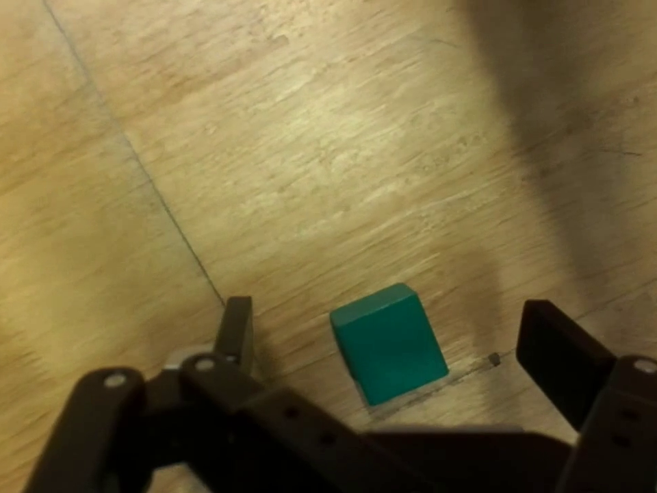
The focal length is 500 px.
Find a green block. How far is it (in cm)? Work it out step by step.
Pixel: (391, 351)
Edges: (346, 361), (430, 326)
Size in pixels = √((430 - 346)² + (361 - 326)²) = 91 px
Real size ≈ 3.3 cm
Distance from the camera = focal length · real size / size in pixels = 500 · 3.3 / 91 = 18.1 cm
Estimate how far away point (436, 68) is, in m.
0.19
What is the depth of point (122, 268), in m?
0.20
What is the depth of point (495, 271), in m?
0.20
